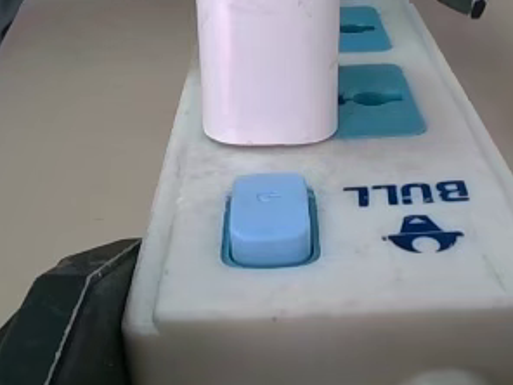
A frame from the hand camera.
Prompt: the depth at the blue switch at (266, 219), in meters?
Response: 0.089 m.

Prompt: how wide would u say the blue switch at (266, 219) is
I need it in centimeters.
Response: 1.2 cm.

